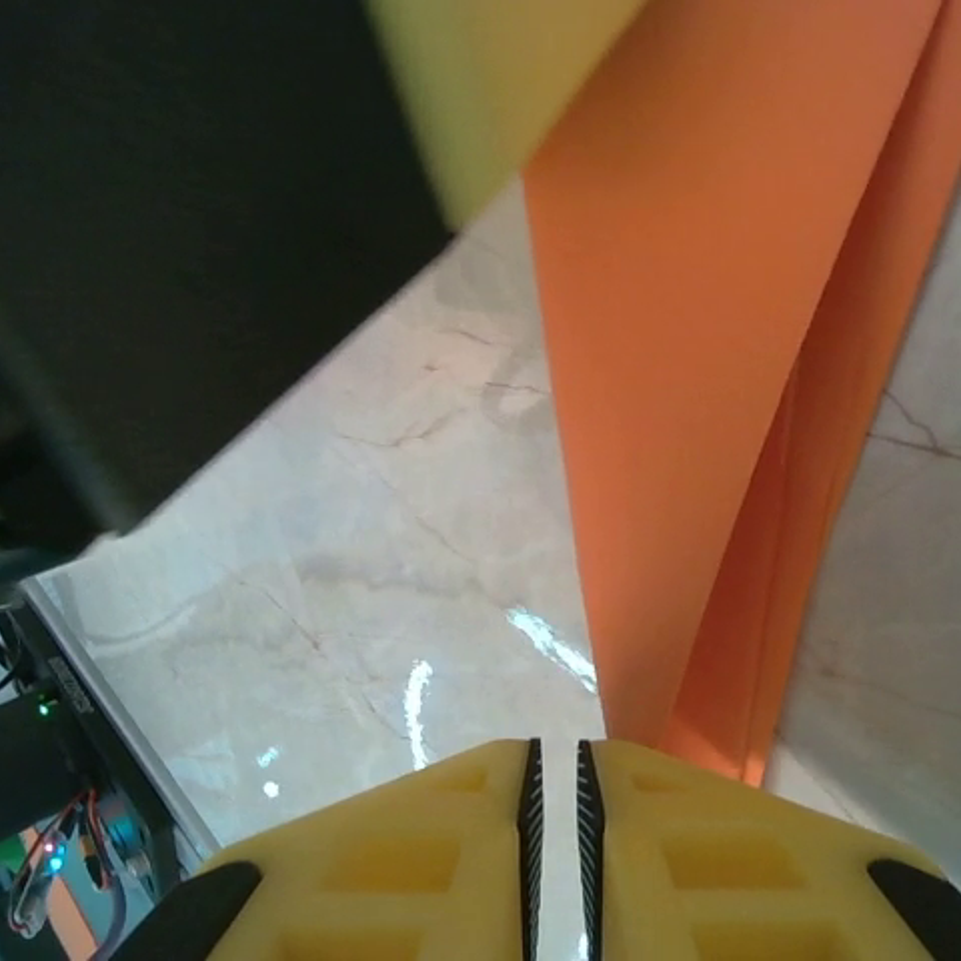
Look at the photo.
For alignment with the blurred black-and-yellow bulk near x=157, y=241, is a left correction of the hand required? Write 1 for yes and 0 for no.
1
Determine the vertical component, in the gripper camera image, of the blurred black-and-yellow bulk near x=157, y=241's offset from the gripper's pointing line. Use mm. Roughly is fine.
64 up
